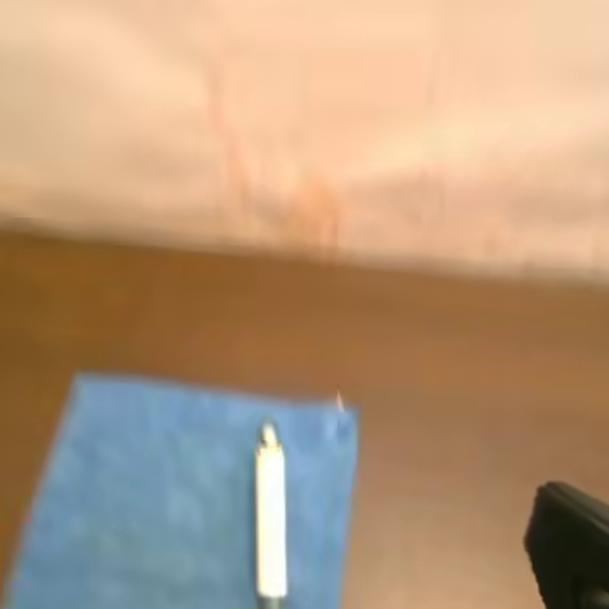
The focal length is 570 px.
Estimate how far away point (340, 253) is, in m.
0.610
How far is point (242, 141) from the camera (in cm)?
51.4
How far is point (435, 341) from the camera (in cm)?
55.8
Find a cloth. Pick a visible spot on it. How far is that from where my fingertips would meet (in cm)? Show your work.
Where the fingertips would meet: at (243, 518), depth ≈ 9.6 cm
Cloth: at (136, 554), depth ≈ 48.4 cm
Ahead = object depth − fingertip depth = 48.4 − 9.6 = 38.8 cm
Right of the fingertips ≈ -9.1 cm
Down from the fingertips ≈ 17.5 cm
Distance = √(ahead² + right² + down²) = √(38.8² + (-9.1)² + 17.5²) = 43.5 cm
